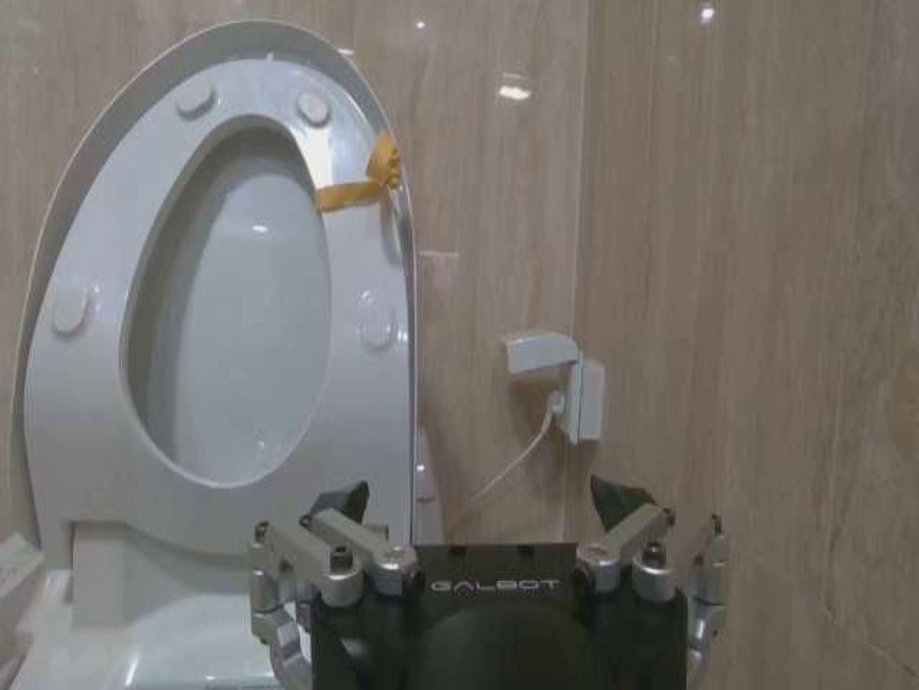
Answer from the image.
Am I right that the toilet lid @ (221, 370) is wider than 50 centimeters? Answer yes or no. No.
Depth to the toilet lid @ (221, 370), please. 50.0 centimeters.
